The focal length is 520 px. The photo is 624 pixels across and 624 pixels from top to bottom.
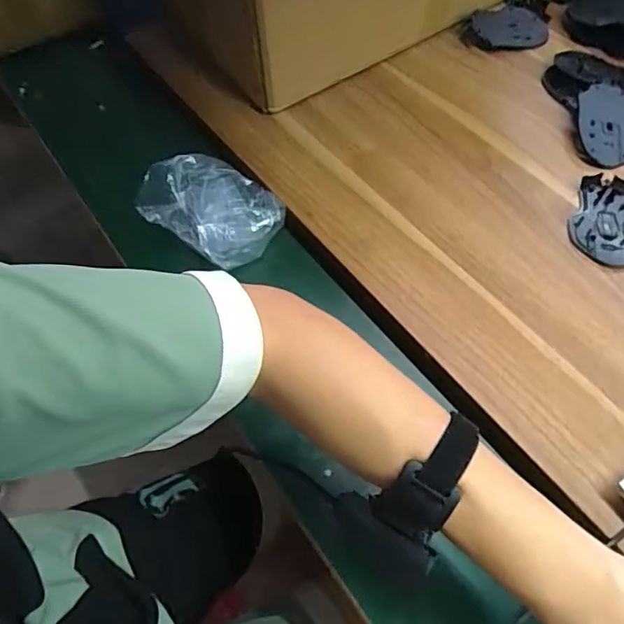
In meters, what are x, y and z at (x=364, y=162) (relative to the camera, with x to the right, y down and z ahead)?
(0.062, -0.174, 0.611)

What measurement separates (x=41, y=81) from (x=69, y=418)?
0.636 meters

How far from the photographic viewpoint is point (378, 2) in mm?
708

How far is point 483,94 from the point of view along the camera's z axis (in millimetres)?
679

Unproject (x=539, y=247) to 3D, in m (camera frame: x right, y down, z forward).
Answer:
(0.236, -0.067, 0.542)

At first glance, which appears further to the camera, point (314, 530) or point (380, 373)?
point (314, 530)

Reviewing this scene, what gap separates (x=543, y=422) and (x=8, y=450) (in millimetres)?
399

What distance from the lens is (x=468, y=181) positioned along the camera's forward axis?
0.585 meters

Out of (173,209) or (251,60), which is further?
(251,60)

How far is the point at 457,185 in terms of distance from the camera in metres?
0.584

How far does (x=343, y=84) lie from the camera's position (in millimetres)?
683

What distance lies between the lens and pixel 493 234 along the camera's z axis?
0.552 metres

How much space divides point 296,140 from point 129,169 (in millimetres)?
265

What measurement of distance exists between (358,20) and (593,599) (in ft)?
2.452

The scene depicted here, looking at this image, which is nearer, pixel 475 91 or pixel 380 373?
pixel 380 373

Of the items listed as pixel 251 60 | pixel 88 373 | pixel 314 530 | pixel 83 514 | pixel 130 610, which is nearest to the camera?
pixel 88 373

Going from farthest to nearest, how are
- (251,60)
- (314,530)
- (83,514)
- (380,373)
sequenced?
1. (251,60)
2. (83,514)
3. (314,530)
4. (380,373)

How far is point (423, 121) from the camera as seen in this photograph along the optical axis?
629mm

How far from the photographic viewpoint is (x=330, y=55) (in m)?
0.888

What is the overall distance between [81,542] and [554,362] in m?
0.509

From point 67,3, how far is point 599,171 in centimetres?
69.8

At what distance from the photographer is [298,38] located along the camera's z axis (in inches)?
33.17

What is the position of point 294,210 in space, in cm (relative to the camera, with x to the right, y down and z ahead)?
(-1.9, -11.1, 57.4)
